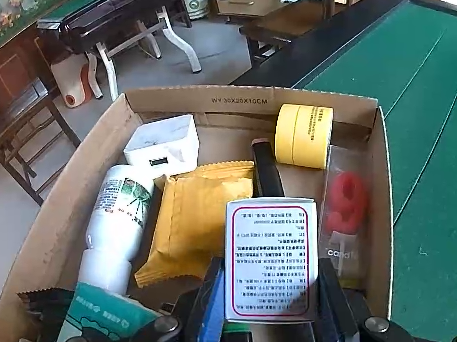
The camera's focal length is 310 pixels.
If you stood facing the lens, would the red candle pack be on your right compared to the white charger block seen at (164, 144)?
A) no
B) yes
A
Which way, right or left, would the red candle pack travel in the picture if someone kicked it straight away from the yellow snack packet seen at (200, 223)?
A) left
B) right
B
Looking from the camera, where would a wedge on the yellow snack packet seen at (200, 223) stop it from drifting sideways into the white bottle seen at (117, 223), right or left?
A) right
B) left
B
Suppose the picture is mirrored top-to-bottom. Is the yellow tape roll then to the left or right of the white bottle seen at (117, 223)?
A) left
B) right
B
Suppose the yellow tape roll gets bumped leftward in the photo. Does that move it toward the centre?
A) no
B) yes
B
